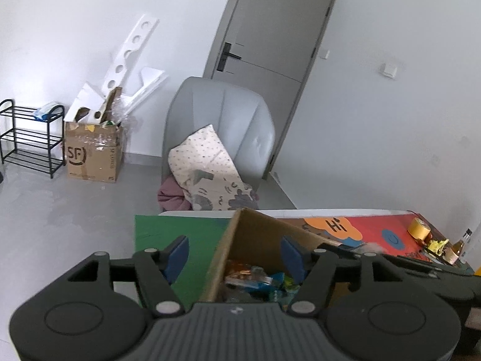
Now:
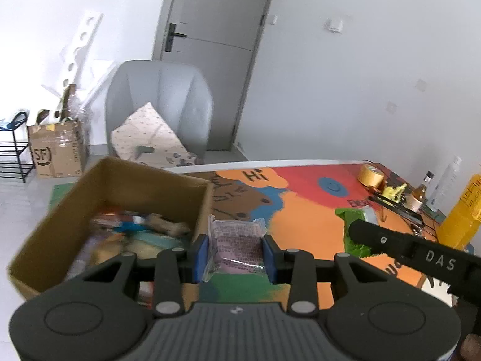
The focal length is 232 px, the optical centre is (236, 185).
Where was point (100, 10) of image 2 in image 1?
[156, 16]
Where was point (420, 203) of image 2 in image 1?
[457, 257]
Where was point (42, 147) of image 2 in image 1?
[78, 146]
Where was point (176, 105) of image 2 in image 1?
[237, 132]
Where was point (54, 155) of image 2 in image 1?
[89, 156]
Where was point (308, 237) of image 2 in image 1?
hidden
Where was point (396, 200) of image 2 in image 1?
[439, 253]
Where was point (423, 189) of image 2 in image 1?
[462, 244]
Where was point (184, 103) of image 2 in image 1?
[245, 131]
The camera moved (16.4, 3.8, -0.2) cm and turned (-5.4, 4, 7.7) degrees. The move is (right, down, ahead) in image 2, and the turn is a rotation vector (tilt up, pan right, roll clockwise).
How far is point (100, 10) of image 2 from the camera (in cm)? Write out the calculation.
In image 1: (156, 16)
Lens distortion: too large to triangulate
Depth ≈ 104.5 cm
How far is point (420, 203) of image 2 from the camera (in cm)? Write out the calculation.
In image 1: (457, 257)
Lens distortion: too large to triangulate
Depth ≈ 54.4 cm
